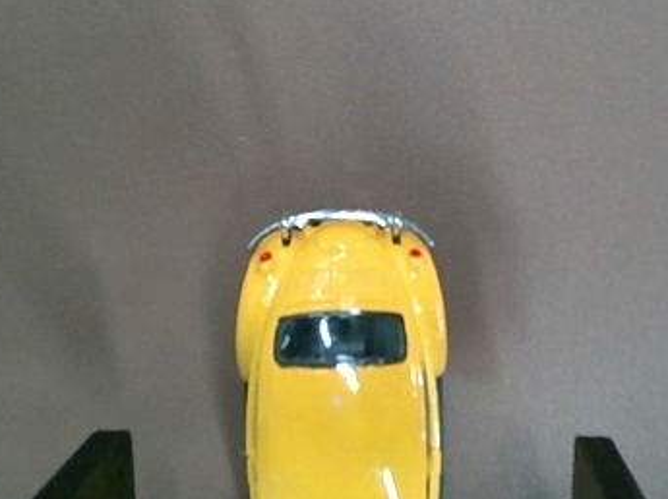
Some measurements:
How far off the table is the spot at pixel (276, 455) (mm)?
It's 35 mm up.
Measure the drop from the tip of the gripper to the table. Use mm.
The tips are 17 mm up.
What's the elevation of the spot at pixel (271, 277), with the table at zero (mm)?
Its height is 25 mm.
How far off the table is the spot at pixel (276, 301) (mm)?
It's 29 mm up.
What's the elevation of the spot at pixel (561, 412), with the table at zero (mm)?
It's 0 mm up.
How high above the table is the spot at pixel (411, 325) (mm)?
It's 31 mm up.
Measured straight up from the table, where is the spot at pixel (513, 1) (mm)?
Its height is 0 mm.
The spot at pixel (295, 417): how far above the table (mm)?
Its height is 35 mm.
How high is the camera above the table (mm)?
The camera is at 175 mm.
